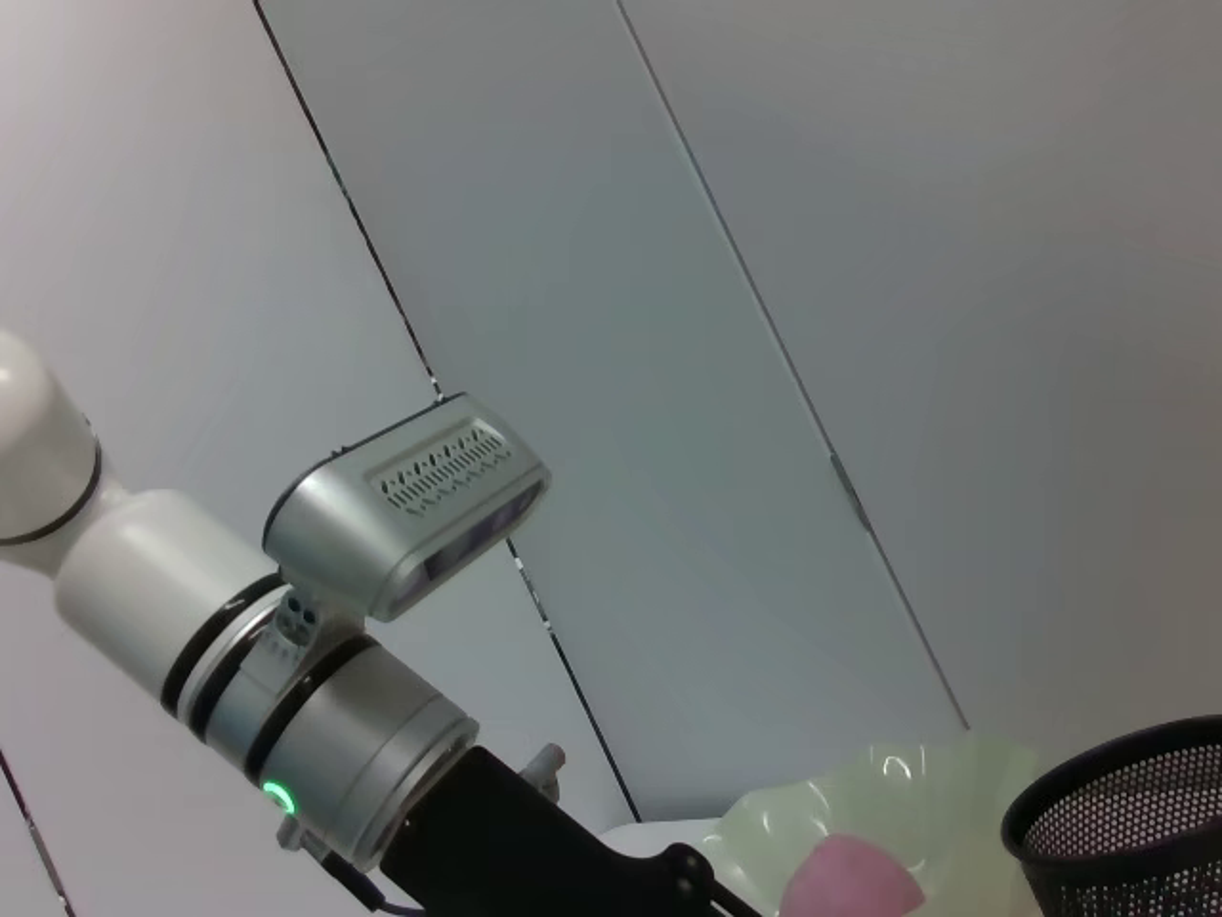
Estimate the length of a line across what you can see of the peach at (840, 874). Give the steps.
Real size ≈ 5.2 cm
Edge pixels: (793, 874), (911, 874)
Size in pixels = 911 - 793 = 118 px
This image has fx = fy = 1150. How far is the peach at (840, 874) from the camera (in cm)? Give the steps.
Distance = focal length * real size / size in pixels = 1150 * 5.2 / 118 = 50.7 cm
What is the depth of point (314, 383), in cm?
93.1
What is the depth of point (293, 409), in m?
0.92
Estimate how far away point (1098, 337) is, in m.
0.51
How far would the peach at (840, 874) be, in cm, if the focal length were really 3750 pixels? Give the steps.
Distance = focal length * real size / size in pixels = 3750 * 5.2 / 118 = 165.3 cm
